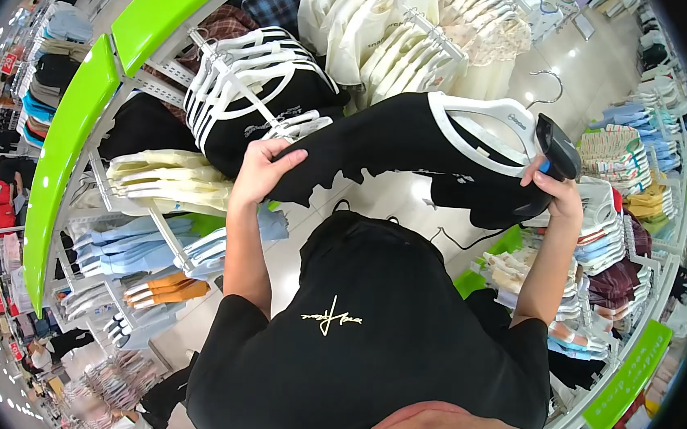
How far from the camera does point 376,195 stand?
153.6cm

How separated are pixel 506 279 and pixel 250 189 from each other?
0.89m

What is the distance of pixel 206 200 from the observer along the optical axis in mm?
553

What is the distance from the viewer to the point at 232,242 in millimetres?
407

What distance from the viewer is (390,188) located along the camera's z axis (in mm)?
1498

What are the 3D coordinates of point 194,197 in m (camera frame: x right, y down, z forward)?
(-0.355, -0.041, 0.524)

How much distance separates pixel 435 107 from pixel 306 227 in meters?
1.32

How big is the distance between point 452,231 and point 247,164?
1.41m

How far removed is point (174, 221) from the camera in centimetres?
99.6

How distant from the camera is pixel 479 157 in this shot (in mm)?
336

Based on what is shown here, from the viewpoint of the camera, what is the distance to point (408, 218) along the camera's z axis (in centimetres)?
150.8

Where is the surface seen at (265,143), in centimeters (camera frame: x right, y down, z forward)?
(-13.0, -11.9, 39.2)

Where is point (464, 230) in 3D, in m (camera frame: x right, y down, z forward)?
(0.805, 0.107, 1.528)

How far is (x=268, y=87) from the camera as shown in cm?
51.4

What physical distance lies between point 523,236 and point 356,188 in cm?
109.5

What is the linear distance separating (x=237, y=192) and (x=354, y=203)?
1.21m

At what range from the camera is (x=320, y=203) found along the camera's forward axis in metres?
1.57
